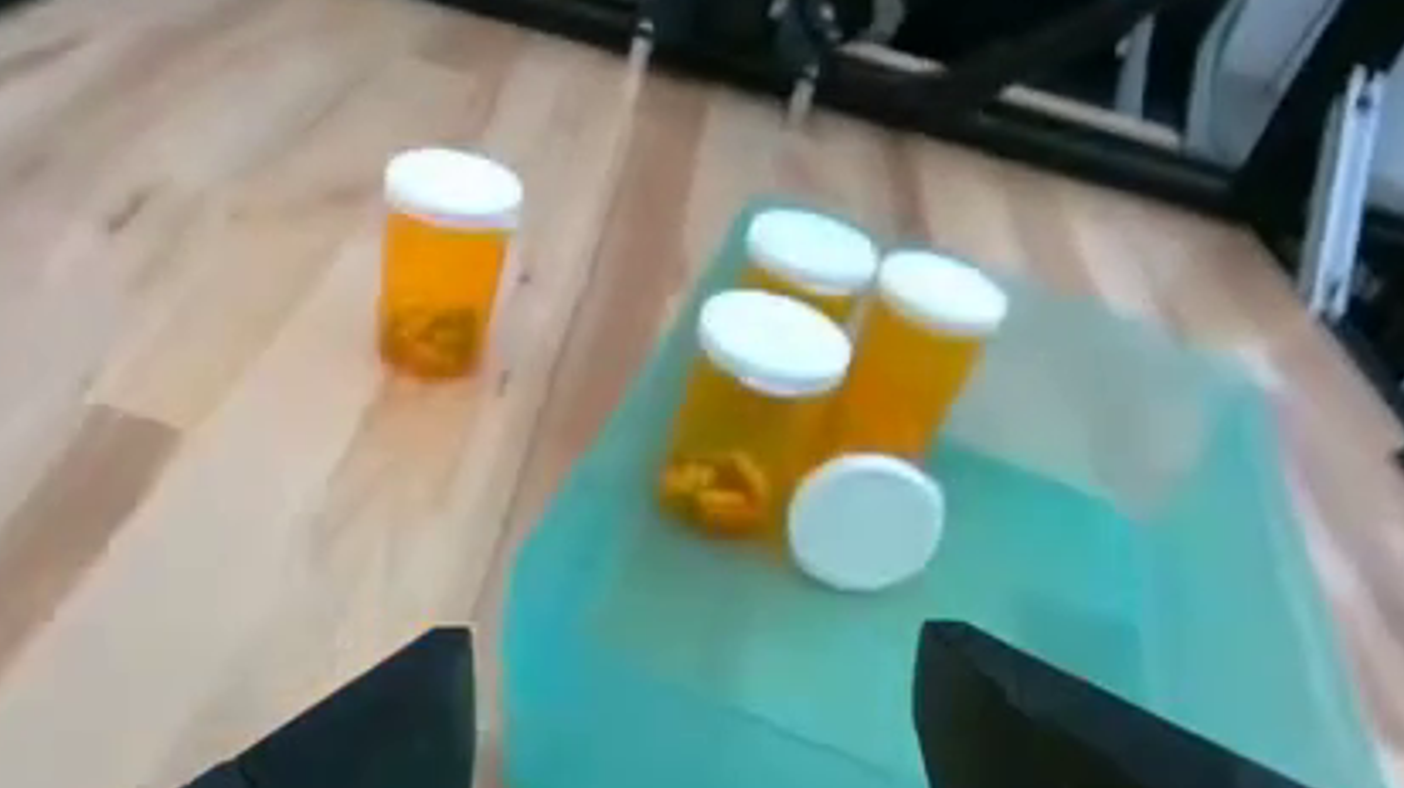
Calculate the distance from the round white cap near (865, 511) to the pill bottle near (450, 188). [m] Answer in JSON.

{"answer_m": 0.167}

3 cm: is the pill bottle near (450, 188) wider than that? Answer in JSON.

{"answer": true}

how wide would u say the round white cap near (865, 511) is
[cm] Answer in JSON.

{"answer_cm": 4.6}

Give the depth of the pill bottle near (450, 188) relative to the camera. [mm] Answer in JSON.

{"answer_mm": 356}

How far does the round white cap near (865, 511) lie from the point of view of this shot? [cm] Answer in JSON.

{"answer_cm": 32.8}

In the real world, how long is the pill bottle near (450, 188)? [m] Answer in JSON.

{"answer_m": 0.076}

